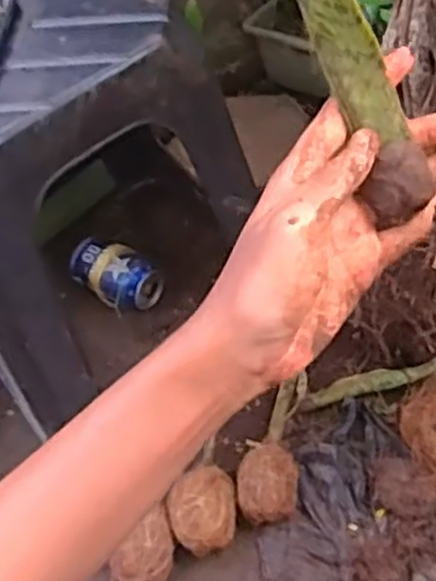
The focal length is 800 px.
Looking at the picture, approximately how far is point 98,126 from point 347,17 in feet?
1.141

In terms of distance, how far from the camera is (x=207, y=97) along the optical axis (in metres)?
0.718

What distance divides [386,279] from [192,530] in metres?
0.319

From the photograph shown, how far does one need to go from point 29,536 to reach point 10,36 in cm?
45.5

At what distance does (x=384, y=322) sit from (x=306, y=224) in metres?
0.551

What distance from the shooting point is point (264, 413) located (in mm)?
946

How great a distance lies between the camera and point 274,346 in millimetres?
355

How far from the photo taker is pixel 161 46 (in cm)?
64.3

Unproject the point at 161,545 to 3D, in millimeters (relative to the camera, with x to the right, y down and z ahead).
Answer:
(-53, 250, 829)

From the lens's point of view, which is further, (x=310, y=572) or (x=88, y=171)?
(x=88, y=171)

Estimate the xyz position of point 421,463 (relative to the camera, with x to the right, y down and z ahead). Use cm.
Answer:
(20.9, 17.6, 81.5)

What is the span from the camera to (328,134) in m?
0.366

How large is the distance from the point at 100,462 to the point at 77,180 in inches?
33.36

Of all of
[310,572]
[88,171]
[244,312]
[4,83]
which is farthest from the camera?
[88,171]

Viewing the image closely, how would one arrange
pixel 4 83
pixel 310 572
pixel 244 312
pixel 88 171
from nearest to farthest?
1. pixel 244 312
2. pixel 4 83
3. pixel 310 572
4. pixel 88 171

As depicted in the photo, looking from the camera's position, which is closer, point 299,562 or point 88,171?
point 299,562

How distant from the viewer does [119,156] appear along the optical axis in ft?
3.817

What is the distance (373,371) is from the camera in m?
0.906

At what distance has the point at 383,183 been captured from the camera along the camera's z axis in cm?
37.3

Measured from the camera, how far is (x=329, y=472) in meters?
0.873

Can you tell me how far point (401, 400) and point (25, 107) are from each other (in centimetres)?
50.0

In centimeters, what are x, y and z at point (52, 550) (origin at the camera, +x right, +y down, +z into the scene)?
(-6.9, 11.0, 36.3)
